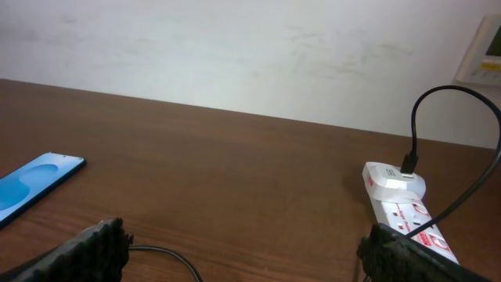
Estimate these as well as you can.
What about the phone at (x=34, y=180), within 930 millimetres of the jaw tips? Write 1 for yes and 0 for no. 1
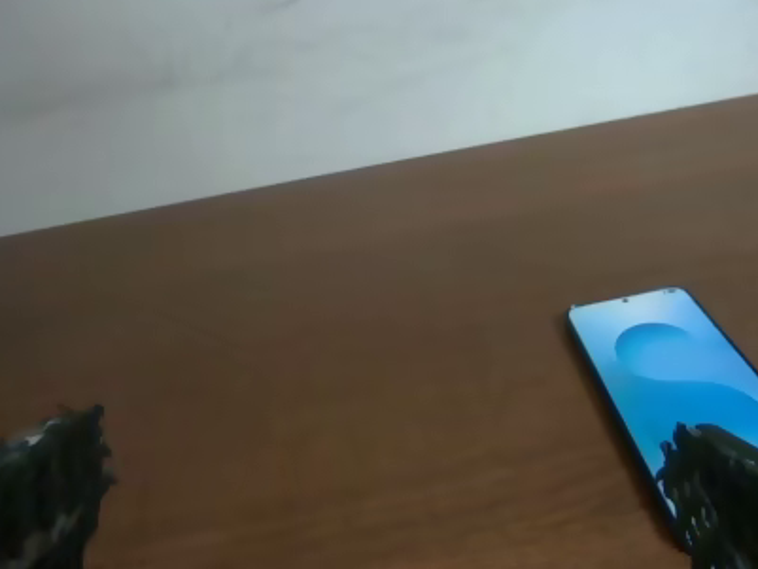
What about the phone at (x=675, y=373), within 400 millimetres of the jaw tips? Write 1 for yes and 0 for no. 1
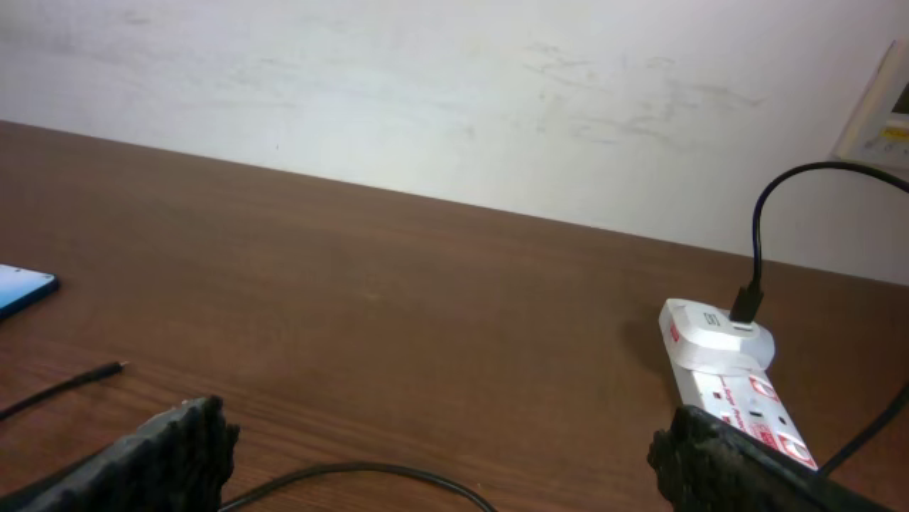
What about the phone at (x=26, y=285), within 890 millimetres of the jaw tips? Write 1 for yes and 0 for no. 1
